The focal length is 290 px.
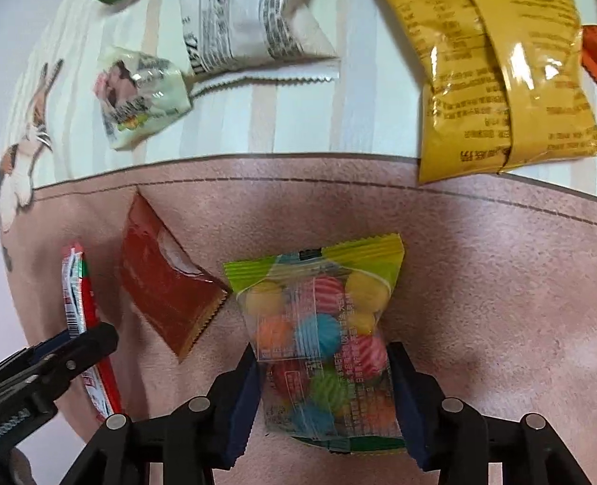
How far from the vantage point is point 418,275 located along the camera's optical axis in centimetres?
11.4

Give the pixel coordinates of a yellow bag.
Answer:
[501, 74]

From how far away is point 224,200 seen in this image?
14.2cm

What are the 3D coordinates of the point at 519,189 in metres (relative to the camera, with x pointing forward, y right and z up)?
(0.099, 0.093, 0.025)

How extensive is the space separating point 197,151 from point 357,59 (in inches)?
3.65

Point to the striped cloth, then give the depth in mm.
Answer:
[279, 112], 129 mm

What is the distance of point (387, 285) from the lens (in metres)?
0.103

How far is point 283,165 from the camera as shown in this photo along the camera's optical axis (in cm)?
12.9

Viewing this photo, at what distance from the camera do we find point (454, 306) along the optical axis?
109 millimetres

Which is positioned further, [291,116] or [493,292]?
[291,116]

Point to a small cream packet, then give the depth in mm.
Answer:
(142, 92), 145 mm

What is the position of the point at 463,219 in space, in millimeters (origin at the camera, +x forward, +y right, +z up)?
(108, 67, 11)

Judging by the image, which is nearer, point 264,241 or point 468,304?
point 468,304

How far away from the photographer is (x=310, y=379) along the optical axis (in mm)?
97

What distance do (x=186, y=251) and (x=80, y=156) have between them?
0.488 feet

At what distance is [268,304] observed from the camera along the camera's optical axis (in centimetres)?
10.9

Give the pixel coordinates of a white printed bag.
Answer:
(241, 13)

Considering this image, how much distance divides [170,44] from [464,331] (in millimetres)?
218

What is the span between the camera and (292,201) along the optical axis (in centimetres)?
12.9

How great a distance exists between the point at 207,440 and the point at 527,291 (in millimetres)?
130

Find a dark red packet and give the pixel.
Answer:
(165, 283)

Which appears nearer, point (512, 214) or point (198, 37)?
point (512, 214)
